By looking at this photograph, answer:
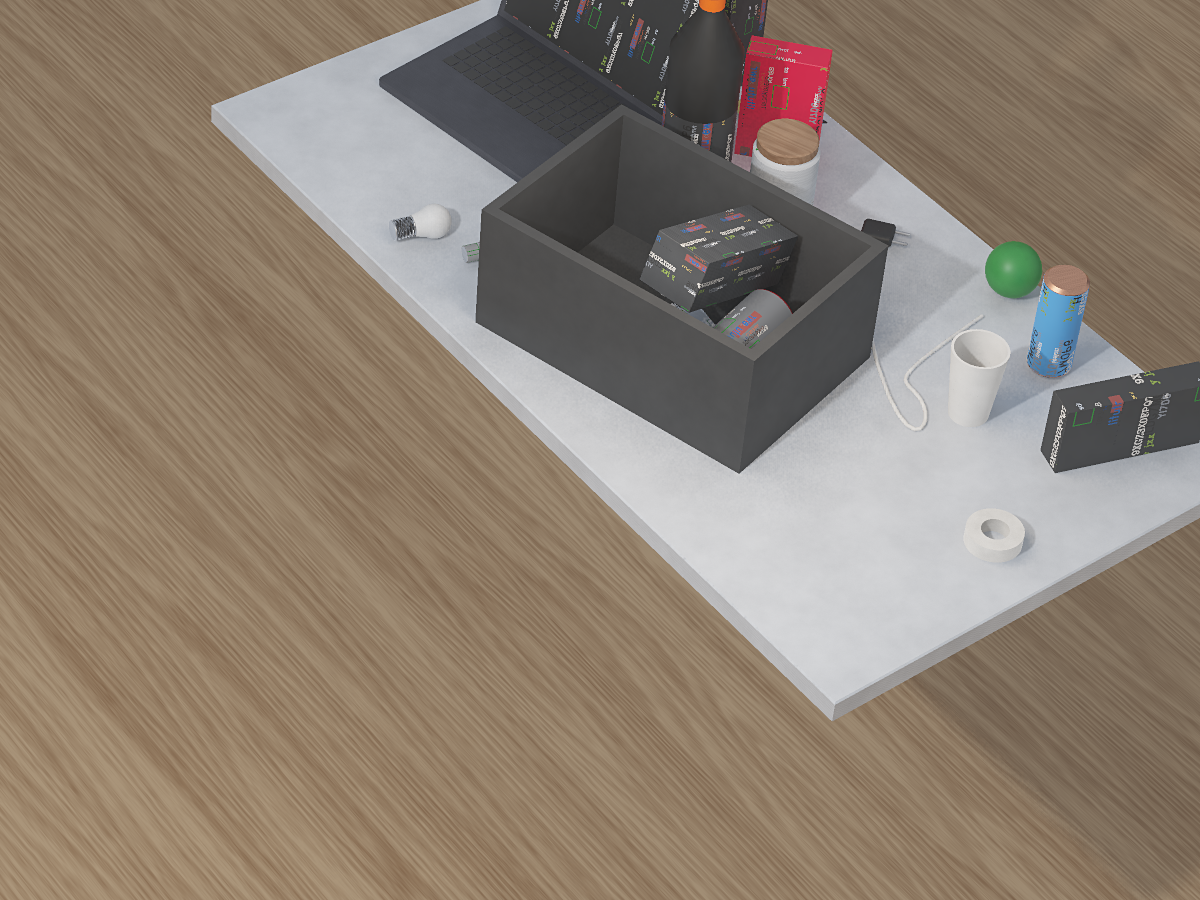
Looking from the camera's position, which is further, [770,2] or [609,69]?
[770,2]

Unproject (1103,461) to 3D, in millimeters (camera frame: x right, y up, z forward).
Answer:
(569, -13, 3760)

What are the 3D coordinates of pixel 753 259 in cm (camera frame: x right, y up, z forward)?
(17.2, 21.4, 373.3)

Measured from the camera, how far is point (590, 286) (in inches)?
145.63

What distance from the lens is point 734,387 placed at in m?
3.637

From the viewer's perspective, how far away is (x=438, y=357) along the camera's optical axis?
16.248 feet

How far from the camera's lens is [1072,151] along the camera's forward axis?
5.415 metres

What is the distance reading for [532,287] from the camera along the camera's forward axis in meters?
3.764

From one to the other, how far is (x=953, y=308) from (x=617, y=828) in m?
0.858

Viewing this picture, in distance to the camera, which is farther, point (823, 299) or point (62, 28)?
point (62, 28)

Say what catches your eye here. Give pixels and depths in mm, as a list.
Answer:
- bulb (422, 223): 3938 mm
- laptop (543, 75): 4191 mm

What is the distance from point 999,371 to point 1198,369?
0.227 meters

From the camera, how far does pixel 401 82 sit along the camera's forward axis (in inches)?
163.88

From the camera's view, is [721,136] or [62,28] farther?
[62,28]

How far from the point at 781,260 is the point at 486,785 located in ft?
3.061

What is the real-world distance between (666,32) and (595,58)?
0.122 metres

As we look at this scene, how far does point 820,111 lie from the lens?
4051mm

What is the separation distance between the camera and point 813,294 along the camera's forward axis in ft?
12.629
